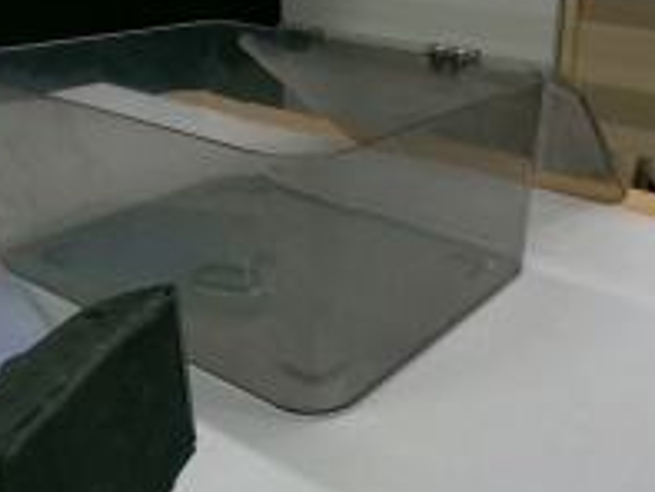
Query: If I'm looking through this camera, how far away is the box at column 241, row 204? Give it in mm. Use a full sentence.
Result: The camera sees the box at column 241, row 204 at a depth of 232mm.
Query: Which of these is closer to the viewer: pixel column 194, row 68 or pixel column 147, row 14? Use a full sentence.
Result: For pixel column 194, row 68 versus pixel column 147, row 14, closer to the camera is pixel column 194, row 68.
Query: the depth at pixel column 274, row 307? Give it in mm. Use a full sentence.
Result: The camera is separated from pixel column 274, row 307 by 242mm.
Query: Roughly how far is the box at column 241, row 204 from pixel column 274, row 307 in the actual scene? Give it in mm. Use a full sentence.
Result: The actual distance between the box at column 241, row 204 and pixel column 274, row 307 is close to 36mm.
